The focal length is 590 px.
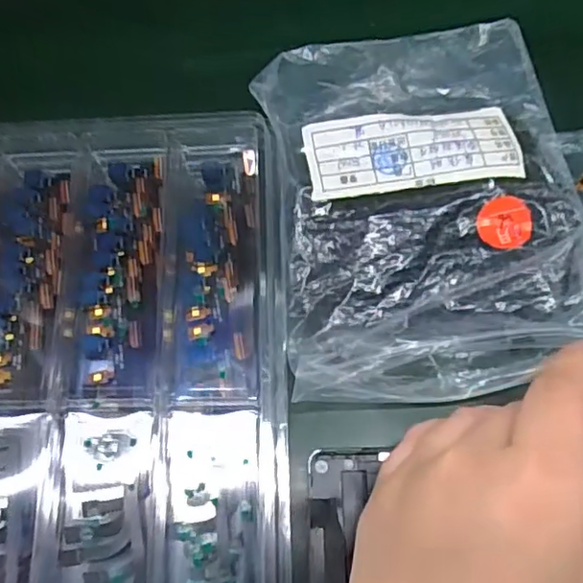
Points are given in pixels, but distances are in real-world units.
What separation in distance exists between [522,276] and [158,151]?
175 millimetres

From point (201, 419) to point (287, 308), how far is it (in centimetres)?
6.0

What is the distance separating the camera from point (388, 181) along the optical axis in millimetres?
267

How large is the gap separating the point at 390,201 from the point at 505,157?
0.185 ft

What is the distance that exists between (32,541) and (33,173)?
0.167 metres

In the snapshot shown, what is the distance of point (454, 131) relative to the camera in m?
0.275

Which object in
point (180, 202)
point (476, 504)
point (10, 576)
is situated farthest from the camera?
point (180, 202)

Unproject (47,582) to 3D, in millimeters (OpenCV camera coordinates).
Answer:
(-92, 110, 210)

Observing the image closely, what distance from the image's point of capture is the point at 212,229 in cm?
27.7

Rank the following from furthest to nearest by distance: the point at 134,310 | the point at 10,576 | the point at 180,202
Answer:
the point at 180,202 > the point at 134,310 > the point at 10,576

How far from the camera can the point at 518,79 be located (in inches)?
11.57

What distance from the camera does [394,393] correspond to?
245mm

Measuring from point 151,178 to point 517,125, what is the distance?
0.176 m

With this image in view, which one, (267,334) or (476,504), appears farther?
(267,334)

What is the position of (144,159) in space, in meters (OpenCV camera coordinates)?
(-0.070, -0.062, 0.286)

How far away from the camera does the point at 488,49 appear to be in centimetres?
30.0

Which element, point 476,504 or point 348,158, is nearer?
point 476,504

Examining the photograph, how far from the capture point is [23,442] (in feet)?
0.748

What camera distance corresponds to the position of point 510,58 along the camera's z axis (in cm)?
29.8

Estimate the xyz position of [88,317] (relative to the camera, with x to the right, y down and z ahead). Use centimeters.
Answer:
(-8.8, 1.2, 25.3)

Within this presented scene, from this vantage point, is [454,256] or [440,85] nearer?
[454,256]

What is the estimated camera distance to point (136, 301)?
10.01 inches

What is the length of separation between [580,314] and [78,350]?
0.682 ft
